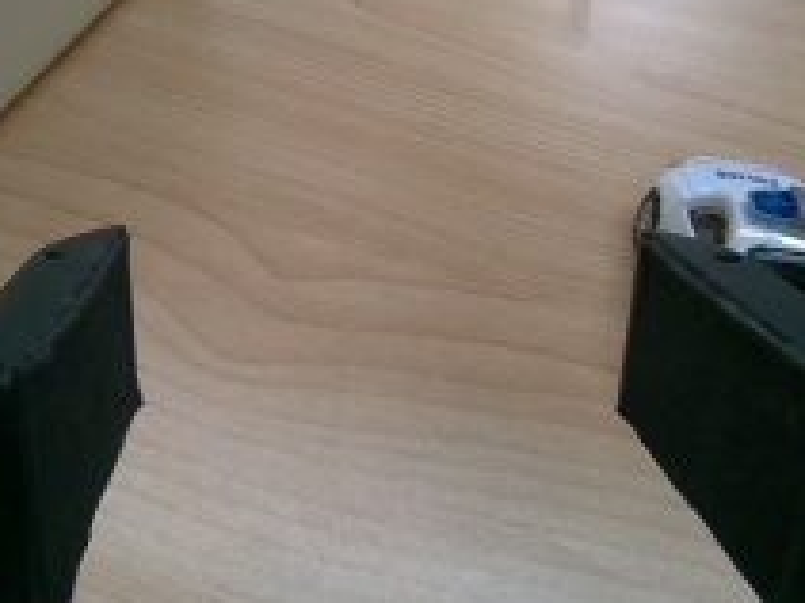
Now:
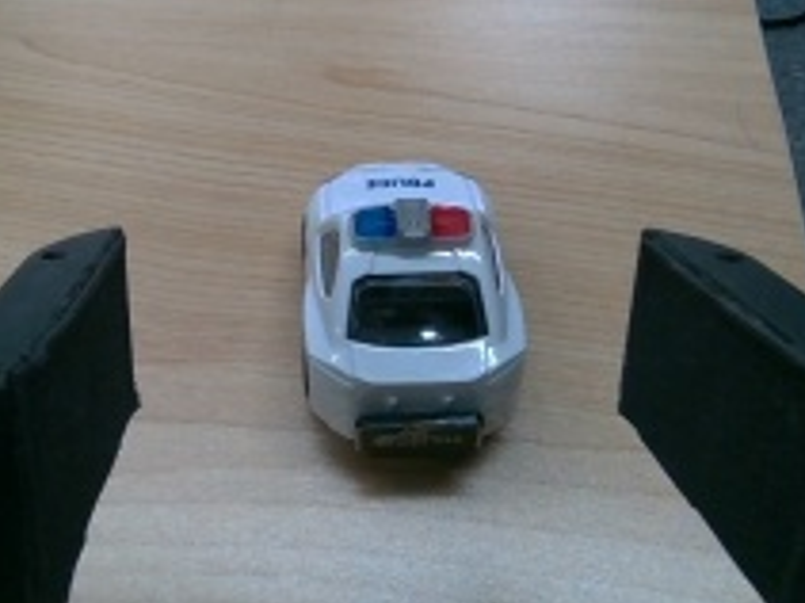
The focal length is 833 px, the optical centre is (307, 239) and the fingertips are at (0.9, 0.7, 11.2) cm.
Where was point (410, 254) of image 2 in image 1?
[802, 237]
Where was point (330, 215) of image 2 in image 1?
[701, 193]
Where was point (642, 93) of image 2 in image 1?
out of view
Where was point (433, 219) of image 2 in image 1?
out of view
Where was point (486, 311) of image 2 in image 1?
out of view
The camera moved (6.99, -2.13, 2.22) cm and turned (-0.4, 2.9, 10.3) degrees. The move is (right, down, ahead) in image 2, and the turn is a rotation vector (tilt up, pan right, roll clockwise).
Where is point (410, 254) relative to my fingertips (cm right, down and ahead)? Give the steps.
Match in image 1: (802, 237)
Lens distortion: small
With the camera's turn undone = (802, 237) rotated by (0.4, -2.9, -10.3) degrees = (738, 149)
Disparity in x = 738 - 410 = 328 px
Pixels from centre = 738 - 307 = 431 px
Depth = (focal length · move right - pixels from centre · move ahead) / disparity = (833 · 6.99 - 431 · 2.22) / 328 = (5822.67 - 956.82) / 328 = 4865.85 / 328 = 14.8 cm
Right of the camera = (x - centre x) · depth / focal length = (410 - 307) · 14.8 / 833 = 1.8 cm
Down from the camera = (y - centre y) · depth / focal length = (254 - 239) · 14.8 / 833 = 0.3 cm
From the fingertips = (right, down, depth) - fingertips = (1.8, 0.3, 14.8) - (0.9, 0.7, 11.2) = (0.9, -0.4, 3.6) cm
Would the fingertips close on that exact spot? no
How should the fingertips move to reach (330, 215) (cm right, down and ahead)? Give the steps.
Match in image 1: (701, 193)
Lens distortion: small
With the camera's turn undone = (701, 193) rotated by (0.4, -2.9, -10.3) degrees = (636, 124)
Disparity in x = 636 - 330 = 306 px
Pixels from centre = 636 - 307 = 329 px
Depth = (focal length · move right - pixels from centre · move ahead) / disparity = (833 · 6.99 - 329 · 2.22) / 306 = (5822.67 - 730.38) / 306 = 5092.29 / 306 = 16.6 cm
Right of the camera = (x - centre x) · depth / focal length = (330 - 307) · 16.6 / 833 = 0.5 cm
Down from the camera = (y - centre y) · depth / focal length = (215 - 239) · 16.6 / 833 = -0.5 cm
From the fingertips = (right, down, depth) - fingertips = (0.5, -0.5, 16.6) - (0.9, 0.7, 11.2) = (-0.4, -1.2, 5.4) cm
Would the fingertips close on that exact spot? no
